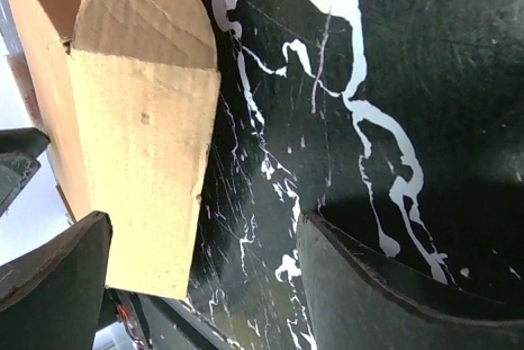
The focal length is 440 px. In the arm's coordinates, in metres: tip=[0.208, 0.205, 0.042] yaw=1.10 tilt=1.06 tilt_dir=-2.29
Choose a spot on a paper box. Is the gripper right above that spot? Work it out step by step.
Paper box: at (114, 25)
Going straight down, the gripper lands at: (278, 194)
Gap right in the image ≈ -0.043 m
Gap up in the image ≈ 0.056 m
Image right, in the arm's axes = (cos(yaw), sin(yaw)) = (cos(1.10), sin(1.10)) = (0.454, 0.891)
Image up, in the arm's axes = (-sin(yaw), cos(yaw)) = (-0.891, 0.454)
Move = gap right · image right + gap up · image up = -0.043 · (0.454, 0.891) + 0.056 · (-0.891, 0.454) = (-0.069, -0.013) m
Target = tip + move = (0.208, 0.205) + (-0.069, -0.013) = (0.139, 0.192) m
Distance to move = √((-0.069)² + (-0.013)²) = 0.070 m
Lined up (within 0.02 m)? 0.070 ≥ 0.02, so no
